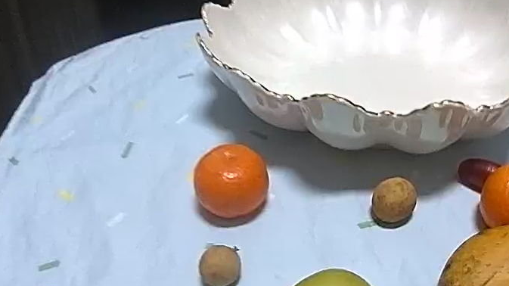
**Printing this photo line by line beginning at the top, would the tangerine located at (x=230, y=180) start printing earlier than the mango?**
Yes

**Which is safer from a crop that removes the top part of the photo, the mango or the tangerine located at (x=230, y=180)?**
The mango

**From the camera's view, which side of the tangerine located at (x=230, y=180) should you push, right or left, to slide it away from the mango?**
Right

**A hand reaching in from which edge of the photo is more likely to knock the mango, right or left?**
Right

